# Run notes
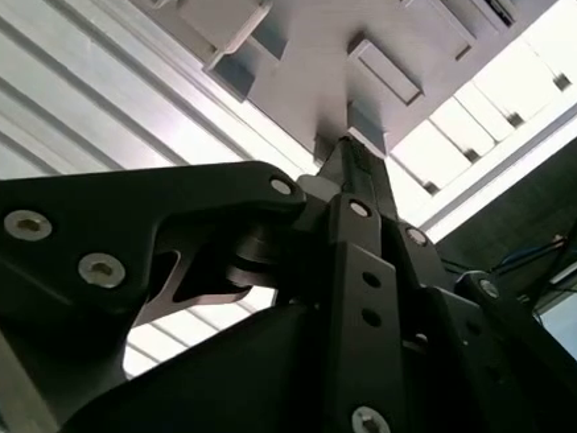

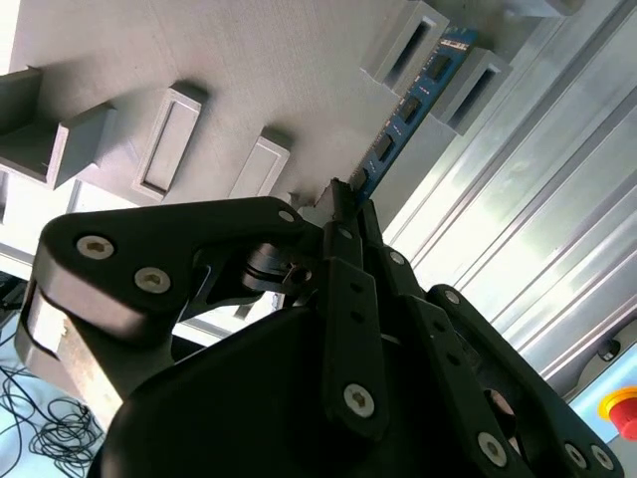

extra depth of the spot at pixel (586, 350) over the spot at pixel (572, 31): 10.6 centimetres.
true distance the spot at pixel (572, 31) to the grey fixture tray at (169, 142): 20.3 centimetres.
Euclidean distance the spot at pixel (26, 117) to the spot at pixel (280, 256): 16.4 centimetres.
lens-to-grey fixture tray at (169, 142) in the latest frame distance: 19.4 centimetres.
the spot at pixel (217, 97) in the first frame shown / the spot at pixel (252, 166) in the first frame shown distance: 27.5 centimetres.
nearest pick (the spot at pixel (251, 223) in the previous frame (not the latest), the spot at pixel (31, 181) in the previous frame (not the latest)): The spot at pixel (31, 181) in the previous frame (not the latest).
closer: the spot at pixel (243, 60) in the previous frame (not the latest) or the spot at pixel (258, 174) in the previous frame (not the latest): The spot at pixel (258, 174) in the previous frame (not the latest).
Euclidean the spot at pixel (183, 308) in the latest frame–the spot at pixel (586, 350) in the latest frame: 32.3 centimetres.
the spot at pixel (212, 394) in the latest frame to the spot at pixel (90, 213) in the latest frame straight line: 4.7 centimetres.
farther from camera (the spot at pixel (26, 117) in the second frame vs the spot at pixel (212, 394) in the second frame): The spot at pixel (26, 117) in the second frame.
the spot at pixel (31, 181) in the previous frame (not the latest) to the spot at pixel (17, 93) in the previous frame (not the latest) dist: 35.2 centimetres.
